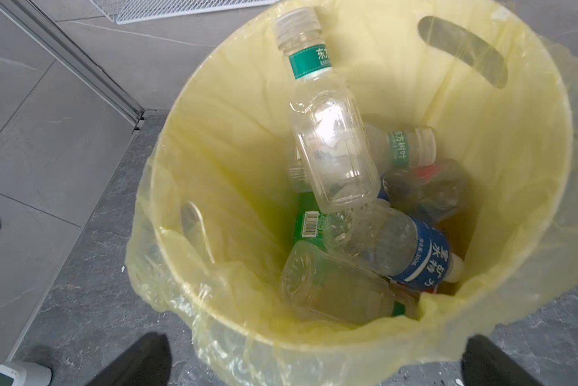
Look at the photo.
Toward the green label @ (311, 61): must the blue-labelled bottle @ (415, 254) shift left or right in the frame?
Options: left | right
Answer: left
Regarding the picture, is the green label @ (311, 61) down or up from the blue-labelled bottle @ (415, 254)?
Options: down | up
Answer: up
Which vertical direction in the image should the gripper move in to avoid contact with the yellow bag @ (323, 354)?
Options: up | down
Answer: up
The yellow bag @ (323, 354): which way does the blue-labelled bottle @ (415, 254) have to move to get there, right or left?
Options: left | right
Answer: left
